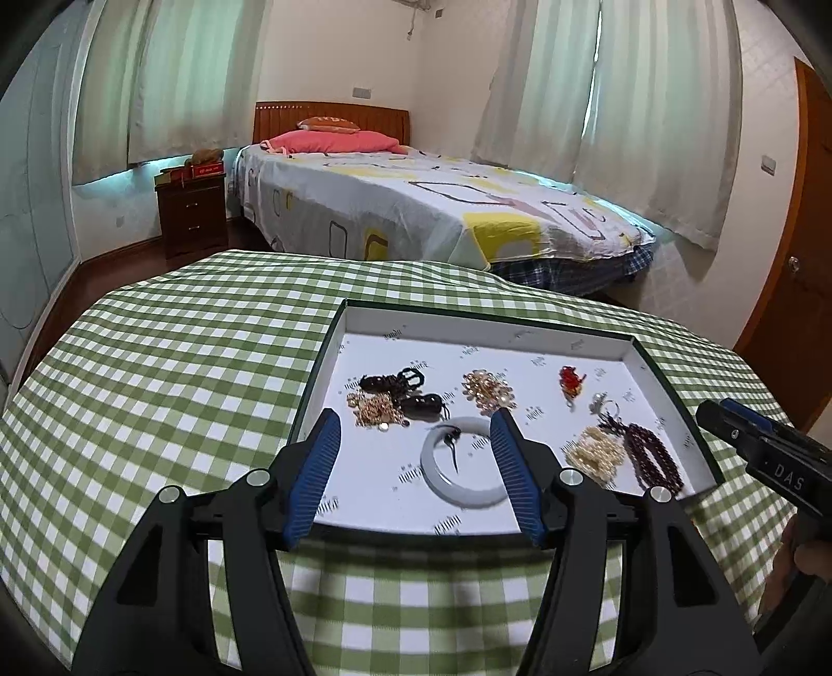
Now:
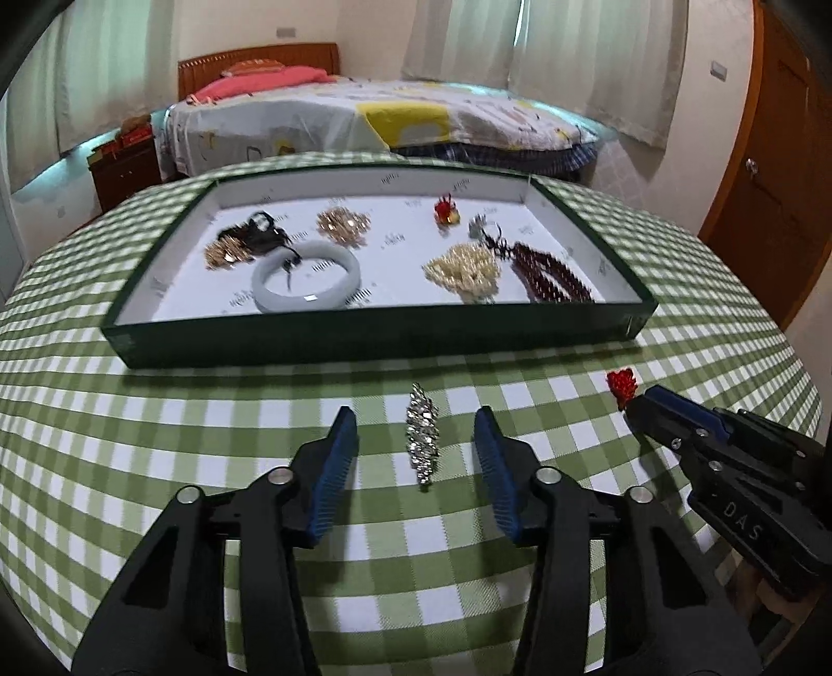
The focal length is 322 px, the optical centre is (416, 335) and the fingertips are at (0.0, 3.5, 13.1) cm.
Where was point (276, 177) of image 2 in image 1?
[411, 313]
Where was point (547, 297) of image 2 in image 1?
[651, 480]
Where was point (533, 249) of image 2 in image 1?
[641, 428]
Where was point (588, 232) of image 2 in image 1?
[678, 404]
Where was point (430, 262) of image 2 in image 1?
[567, 444]
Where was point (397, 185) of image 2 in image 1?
[524, 341]
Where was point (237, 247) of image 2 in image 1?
[391, 407]
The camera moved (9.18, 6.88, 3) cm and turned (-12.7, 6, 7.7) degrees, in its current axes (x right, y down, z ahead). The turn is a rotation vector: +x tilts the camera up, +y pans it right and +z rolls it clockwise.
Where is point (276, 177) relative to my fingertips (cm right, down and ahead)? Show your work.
Same point in image 1: (411, 313)
Lens distortion: too large to triangulate
Estimated depth ~ 25.9 cm
Right of the camera ~ -13.4 cm
Down from the camera ~ -15.2 cm
Offset = (right, down, depth) - fingertips = (-13.4, -15.2, 25.9) - (0.0, 3.5, 13.1) = (-13.4, -18.7, 12.8) cm
Between the fingers? no
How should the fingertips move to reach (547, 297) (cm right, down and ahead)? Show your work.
Same point in image 1: (651, 480)
Lens distortion: too large to triangulate
Estimated depth ~ 19.2 cm
Right of the camera ~ 8.3 cm
Down from the camera ~ -2.4 cm
Offset = (right, down, depth) - fingertips = (8.3, -2.4, 19.2) - (0.0, 3.5, 13.1) = (8.3, -5.9, 6.1) cm
Between the fingers? no
